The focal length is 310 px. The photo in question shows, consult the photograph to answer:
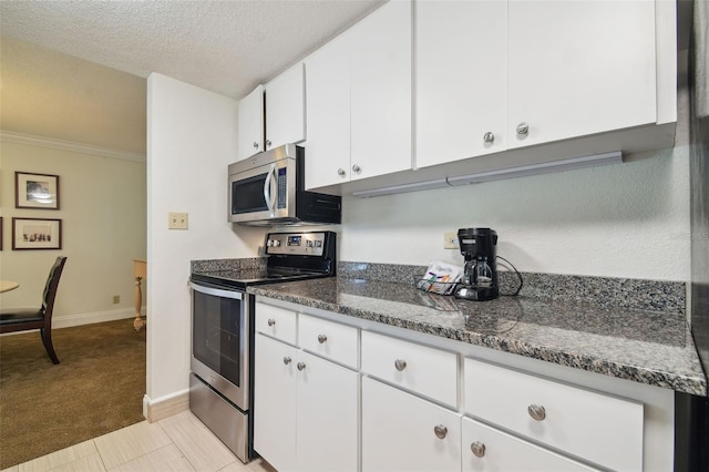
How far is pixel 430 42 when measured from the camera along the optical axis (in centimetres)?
123

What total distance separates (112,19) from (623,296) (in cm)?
249

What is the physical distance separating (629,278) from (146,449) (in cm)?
238

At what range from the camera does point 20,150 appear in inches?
142

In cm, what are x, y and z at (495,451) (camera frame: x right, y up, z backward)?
(35, -53, -77)

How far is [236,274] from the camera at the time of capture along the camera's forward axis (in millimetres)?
2078

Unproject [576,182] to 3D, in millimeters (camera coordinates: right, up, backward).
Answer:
(856, 207, -1206)

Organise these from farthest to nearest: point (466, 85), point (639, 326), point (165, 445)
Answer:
point (165, 445)
point (466, 85)
point (639, 326)

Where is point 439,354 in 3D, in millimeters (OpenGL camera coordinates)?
(239, -333, -883)

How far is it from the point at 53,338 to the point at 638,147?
511cm

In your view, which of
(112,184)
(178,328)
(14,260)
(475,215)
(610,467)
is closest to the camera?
(610,467)

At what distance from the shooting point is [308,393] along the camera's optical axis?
4.17 ft

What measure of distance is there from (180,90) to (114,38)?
0.46 meters

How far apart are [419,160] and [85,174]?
464 centimetres

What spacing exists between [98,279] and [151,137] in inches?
126

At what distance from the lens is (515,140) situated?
1.03 meters

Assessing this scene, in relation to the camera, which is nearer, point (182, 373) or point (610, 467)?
point (610, 467)

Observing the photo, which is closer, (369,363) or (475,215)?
(369,363)

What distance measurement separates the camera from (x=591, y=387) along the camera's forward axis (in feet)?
2.15

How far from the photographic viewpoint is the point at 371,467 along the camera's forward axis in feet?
3.40

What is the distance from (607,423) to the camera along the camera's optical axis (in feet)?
2.08

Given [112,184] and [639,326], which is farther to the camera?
[112,184]

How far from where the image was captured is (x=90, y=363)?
2799 millimetres
